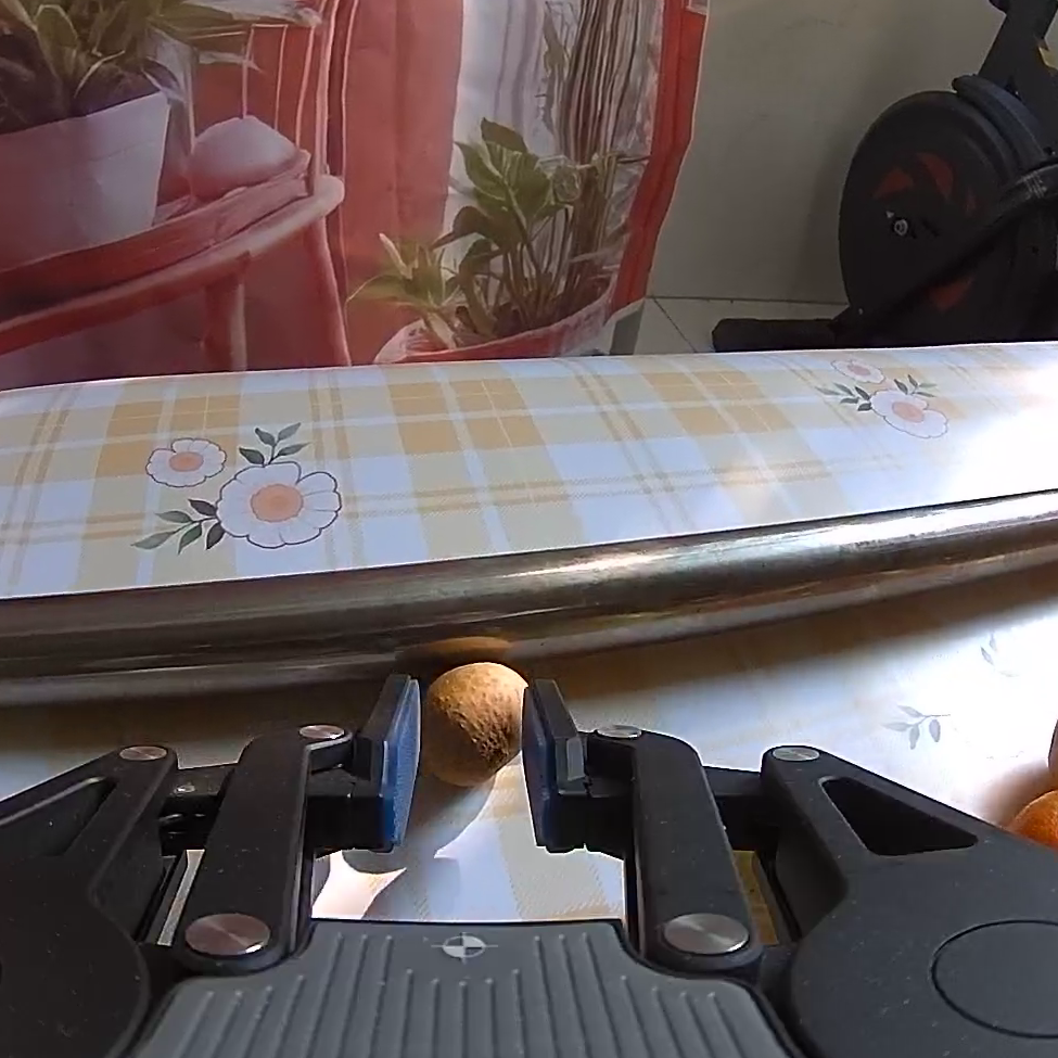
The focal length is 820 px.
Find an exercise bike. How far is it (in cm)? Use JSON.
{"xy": [971, 227], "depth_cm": 93.8}
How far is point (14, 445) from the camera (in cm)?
26.2
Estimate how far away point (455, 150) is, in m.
0.630
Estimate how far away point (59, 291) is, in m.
0.430
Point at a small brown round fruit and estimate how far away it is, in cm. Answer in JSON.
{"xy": [471, 716], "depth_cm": 16.9}
